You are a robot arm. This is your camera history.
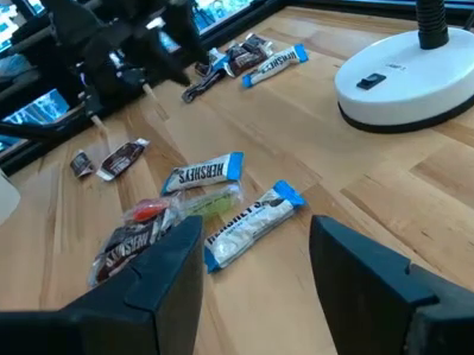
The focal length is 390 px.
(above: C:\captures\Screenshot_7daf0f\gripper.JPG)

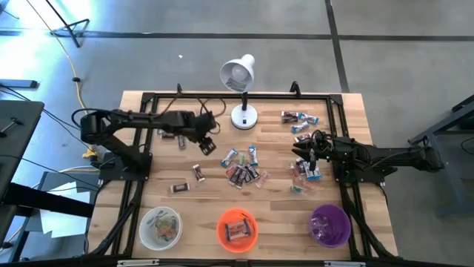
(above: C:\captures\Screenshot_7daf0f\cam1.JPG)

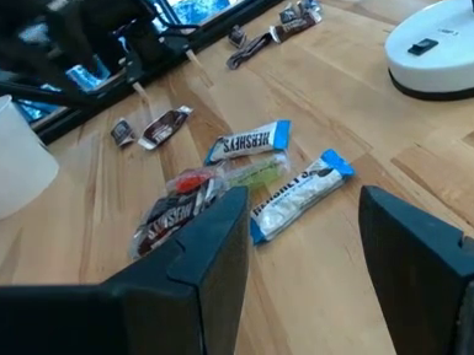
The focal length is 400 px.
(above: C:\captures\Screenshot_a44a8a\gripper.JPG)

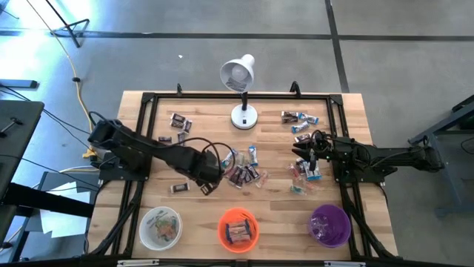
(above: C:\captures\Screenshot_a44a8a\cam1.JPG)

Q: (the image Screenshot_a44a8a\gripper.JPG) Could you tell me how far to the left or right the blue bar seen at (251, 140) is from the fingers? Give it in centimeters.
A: 3.2 to the left
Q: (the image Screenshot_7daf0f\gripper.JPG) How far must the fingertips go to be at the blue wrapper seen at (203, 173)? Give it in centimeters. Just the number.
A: 27.7
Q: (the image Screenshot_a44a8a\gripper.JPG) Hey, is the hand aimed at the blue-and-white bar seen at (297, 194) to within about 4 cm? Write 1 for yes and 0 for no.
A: 0
